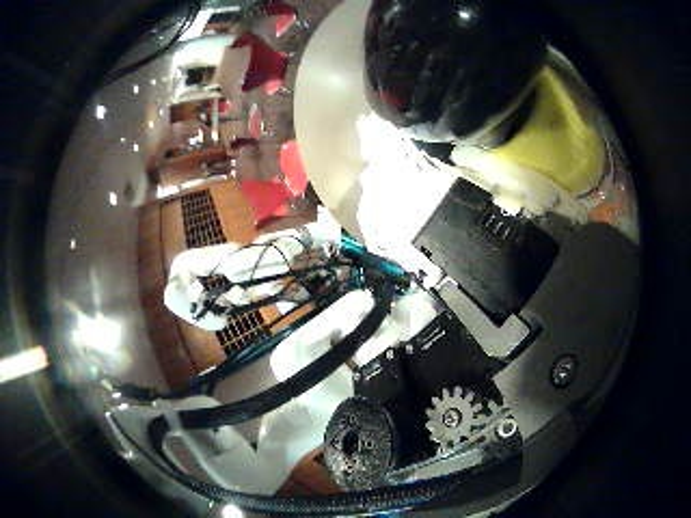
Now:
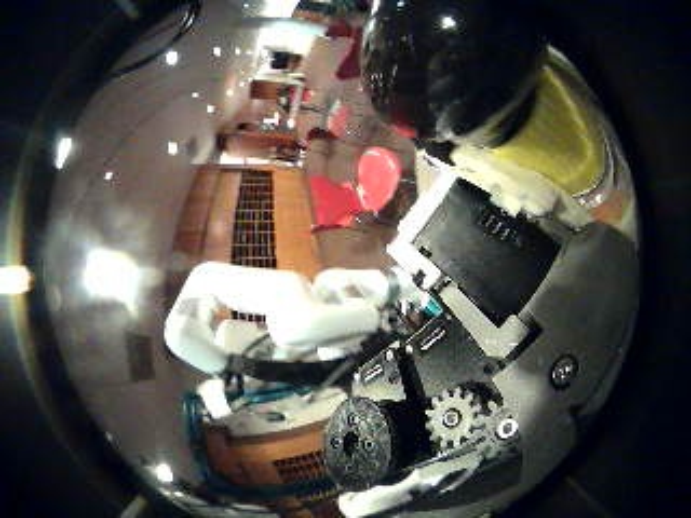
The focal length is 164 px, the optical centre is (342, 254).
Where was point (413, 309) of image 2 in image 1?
[335, 252]
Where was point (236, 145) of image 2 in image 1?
[168, 175]
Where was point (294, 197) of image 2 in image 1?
[236, 206]
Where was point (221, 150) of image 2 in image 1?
[156, 184]
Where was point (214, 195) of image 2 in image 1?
[161, 230]
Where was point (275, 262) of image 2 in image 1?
hidden
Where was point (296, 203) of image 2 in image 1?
[240, 212]
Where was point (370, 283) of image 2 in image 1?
[286, 237]
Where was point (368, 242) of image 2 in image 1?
hidden
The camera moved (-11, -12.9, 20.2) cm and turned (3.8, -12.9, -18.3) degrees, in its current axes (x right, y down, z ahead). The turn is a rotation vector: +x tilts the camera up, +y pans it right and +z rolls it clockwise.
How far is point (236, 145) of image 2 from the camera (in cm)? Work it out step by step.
Match in image 1: (168, 175)
Lens distortion: too large to triangulate
Depth ≈ 384.1 cm
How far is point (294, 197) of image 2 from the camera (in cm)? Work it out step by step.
Match in image 1: (236, 206)
Lens distortion: too large to triangulate
Depth ≈ 377.9 cm
